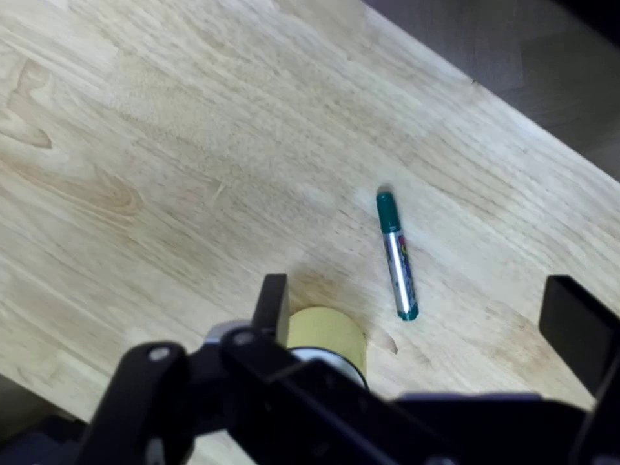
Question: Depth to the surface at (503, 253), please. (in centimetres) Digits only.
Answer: 41.0

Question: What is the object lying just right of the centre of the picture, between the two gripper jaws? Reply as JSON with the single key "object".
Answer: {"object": "marker"}

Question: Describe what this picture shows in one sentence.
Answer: A black gripper is held over a pale wooden table on which a green-capped marker lies near a yellowish round object partly hidden by the gripper.

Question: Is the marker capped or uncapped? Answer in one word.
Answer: Capped

